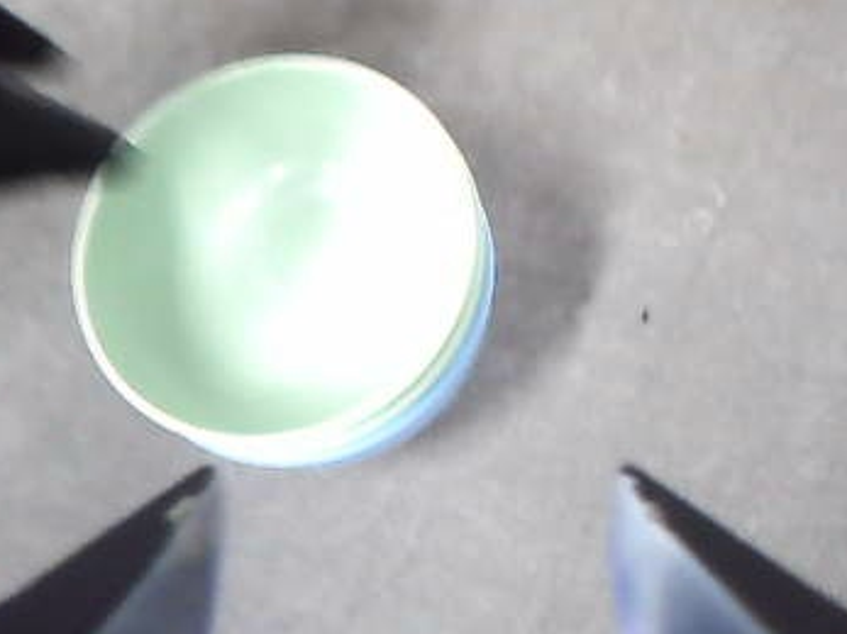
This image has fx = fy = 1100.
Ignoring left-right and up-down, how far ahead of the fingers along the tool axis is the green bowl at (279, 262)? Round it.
The approach depth from the fingertips to the green bowl at (279, 262) is about 29 cm.
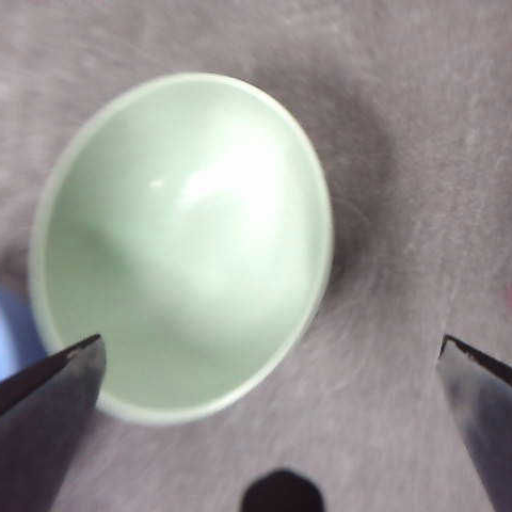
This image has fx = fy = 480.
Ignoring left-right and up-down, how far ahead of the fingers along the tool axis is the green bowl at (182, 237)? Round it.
The approach depth from the fingertips to the green bowl at (182, 237) is about 11 cm.
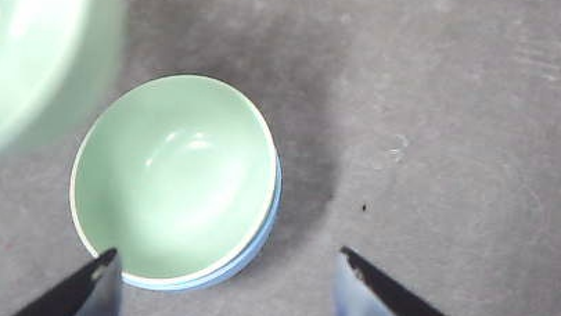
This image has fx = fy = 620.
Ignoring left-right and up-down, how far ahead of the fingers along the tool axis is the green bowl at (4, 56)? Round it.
The approach depth from the fingertips to the green bowl at (4, 56) is about 29 cm.
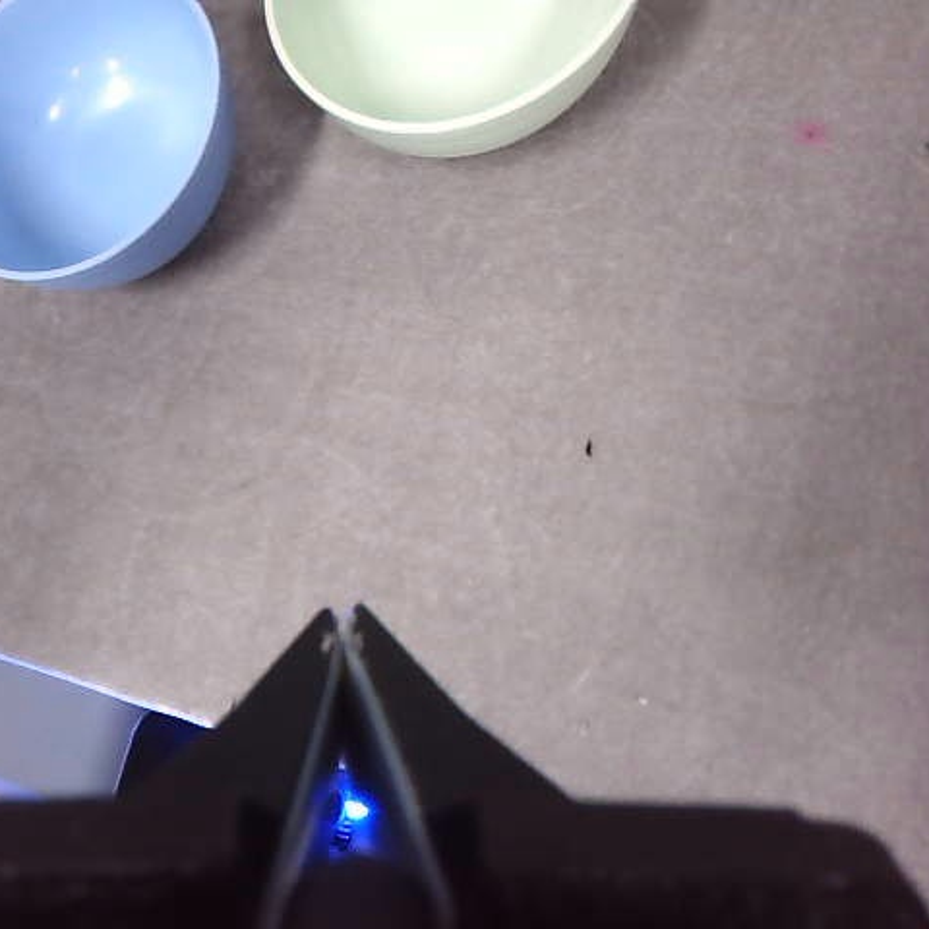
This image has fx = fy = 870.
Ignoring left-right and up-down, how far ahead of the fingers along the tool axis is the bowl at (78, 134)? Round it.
The approach depth from the fingertips to the bowl at (78, 134) is about 31 cm.
